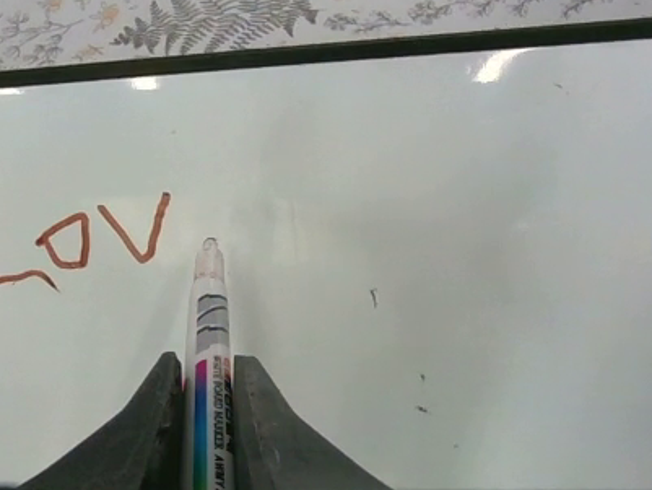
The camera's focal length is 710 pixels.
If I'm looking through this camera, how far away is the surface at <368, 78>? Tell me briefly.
That's 22.8cm.
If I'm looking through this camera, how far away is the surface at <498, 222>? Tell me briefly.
That's 24.2cm.
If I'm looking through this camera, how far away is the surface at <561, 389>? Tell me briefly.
That's 25.9cm.
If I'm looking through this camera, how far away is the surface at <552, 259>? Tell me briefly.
That's 24.5cm.
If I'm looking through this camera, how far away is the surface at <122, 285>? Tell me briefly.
That's 25.4cm.
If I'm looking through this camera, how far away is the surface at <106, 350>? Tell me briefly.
That's 26.4cm.
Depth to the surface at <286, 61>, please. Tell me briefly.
Looks like 22.7cm.
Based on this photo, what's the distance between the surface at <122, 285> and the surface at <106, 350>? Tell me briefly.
3.0cm or so.
